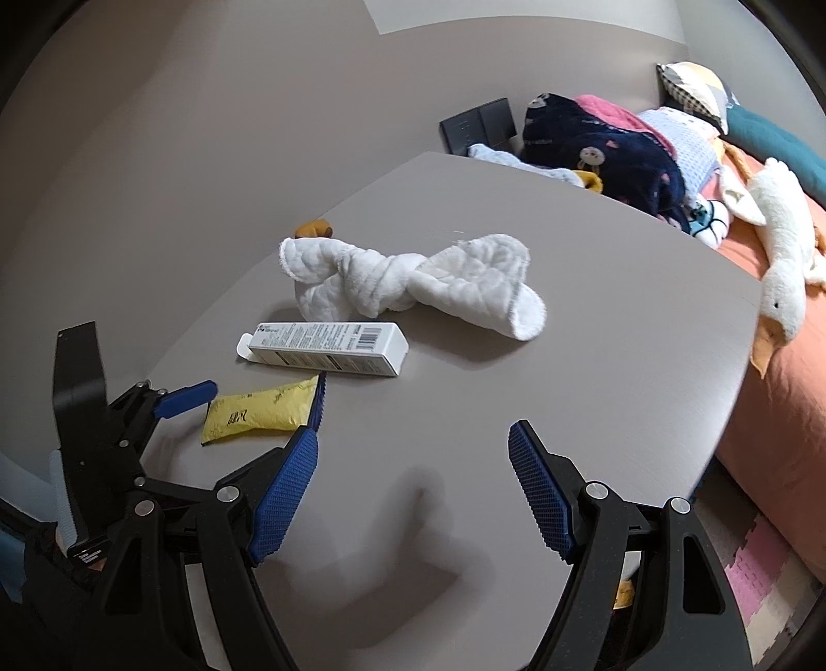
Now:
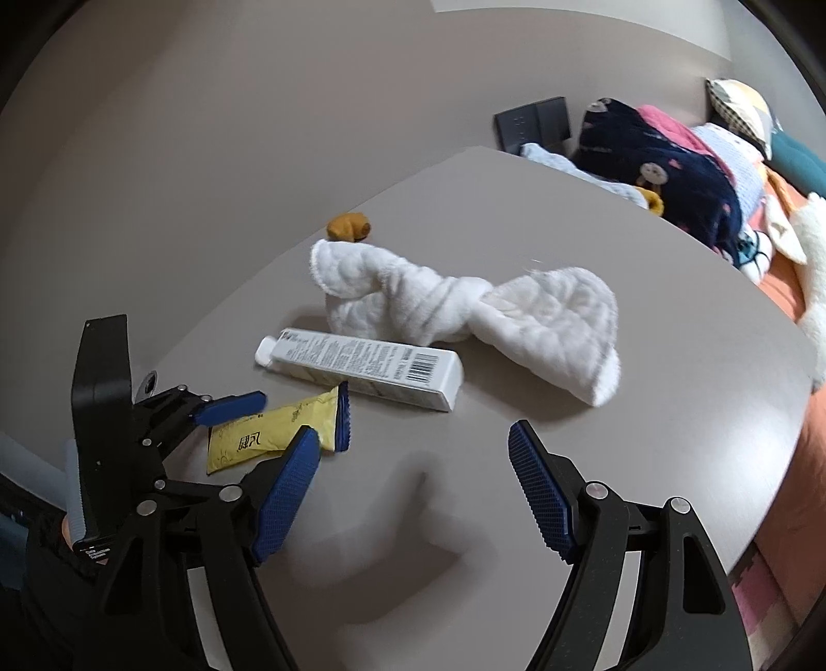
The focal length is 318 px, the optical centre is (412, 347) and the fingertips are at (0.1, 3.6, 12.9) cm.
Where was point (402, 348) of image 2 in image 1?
[354, 325]
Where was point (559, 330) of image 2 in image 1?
[479, 281]
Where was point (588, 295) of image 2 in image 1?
[506, 253]
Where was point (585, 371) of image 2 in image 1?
[501, 307]
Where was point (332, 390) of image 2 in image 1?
[312, 378]
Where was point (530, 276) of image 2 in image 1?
[457, 246]
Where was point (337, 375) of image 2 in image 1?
[302, 354]
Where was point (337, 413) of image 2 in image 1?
[313, 398]
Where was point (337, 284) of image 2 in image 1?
[302, 271]
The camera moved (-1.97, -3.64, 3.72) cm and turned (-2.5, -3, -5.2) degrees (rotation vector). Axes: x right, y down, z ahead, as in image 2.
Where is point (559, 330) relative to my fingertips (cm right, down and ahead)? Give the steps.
Same point in image 1: (479, 281)
Lens distortion: small
Without the rotation = (479, 281) rotated by (2.5, 3, 5.2) degrees = (504, 273)
Shift in y = 273 - 330 = -57 px
Pixels from centre = 273 - 347 = -74 px
Depth = (focal length * move down - pixels from centre * move ahead) / shift = (318 * (-3.64) - (-74) * 3.72) / (-57) = (-1157.52 - (-275.28)) / (-57) = -882.24 / (-57) = 15.5 cm
Right of the camera ~ 7.8 cm
Down from the camera ~ -0.9 cm
Offset = (right, down, depth) - fingertips = (7.8, -0.9, 15.5) - (0.1, 3.6, 12.9) = (7.7, -4.5, 2.6) cm
Between the fingers? no
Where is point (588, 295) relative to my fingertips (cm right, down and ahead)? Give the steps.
Same point in image 1: (506, 253)
Lens distortion: too large to triangulate
Depth ~ 15.8 cm
Right of the camera ~ 10.0 cm
Down from the camera ~ -2.9 cm
Offset = (right, down, depth) - fingertips = (10.0, -2.9, 15.8) - (0.1, 3.6, 12.9) = (9.9, -6.5, 2.9) cm
Between the fingers? no
